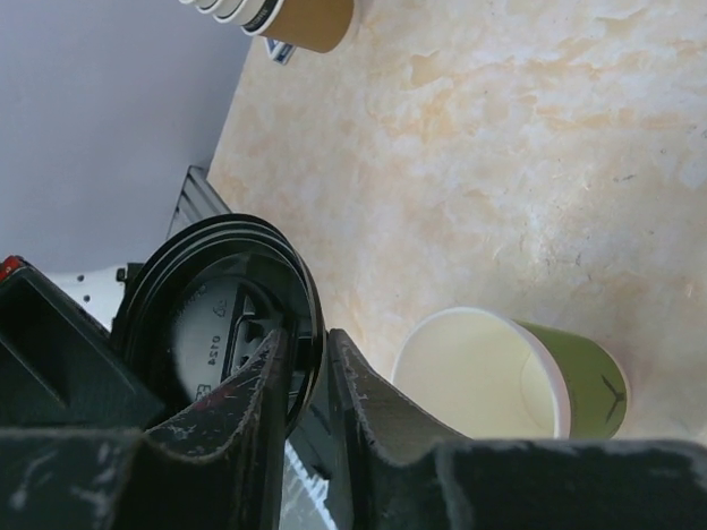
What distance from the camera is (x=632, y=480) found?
1.31 inches

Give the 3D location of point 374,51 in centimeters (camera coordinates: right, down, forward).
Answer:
(1.9, -19.6, 45.3)

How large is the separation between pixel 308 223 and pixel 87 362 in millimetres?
348

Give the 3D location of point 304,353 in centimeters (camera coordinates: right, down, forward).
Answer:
(-1.6, 2.8, 15.1)

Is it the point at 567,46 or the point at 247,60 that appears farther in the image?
the point at 247,60

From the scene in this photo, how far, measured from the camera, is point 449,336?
0.251 m

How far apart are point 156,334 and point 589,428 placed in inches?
7.29

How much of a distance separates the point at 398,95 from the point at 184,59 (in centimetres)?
37.9

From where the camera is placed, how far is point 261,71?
0.611m

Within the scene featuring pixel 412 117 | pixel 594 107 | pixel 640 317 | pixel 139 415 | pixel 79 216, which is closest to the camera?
pixel 139 415

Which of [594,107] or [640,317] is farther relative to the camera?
[594,107]

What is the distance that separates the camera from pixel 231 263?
18.8cm

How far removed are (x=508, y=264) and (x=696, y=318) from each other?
0.356 ft

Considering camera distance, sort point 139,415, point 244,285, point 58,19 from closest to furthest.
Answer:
point 139,415
point 244,285
point 58,19

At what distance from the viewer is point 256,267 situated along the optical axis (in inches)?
7.30

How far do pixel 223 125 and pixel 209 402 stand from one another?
71.4 cm

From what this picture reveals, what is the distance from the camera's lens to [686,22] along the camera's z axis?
27.0cm

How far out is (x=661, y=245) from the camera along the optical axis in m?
0.268

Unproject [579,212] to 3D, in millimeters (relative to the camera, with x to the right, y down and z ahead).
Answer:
(135, -31, 301)

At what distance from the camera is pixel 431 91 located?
1.308 ft

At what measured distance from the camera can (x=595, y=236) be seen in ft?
0.963

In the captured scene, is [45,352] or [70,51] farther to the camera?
[70,51]

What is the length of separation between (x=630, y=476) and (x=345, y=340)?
10.0 cm
